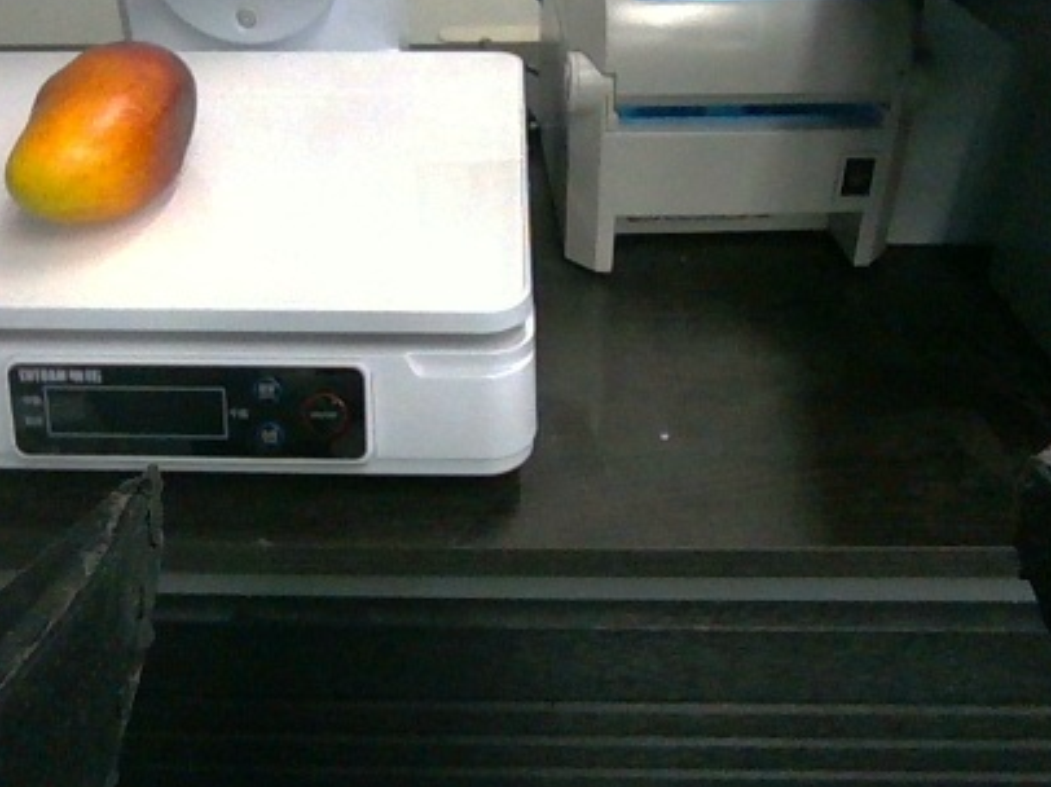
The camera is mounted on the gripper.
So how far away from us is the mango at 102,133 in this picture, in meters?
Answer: It's 0.404 m away.
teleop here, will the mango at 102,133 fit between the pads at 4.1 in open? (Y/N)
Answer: Y
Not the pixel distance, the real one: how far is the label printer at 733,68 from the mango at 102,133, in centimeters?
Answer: Close to 29.2 cm.
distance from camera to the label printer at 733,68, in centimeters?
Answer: 50.8 cm from the camera.
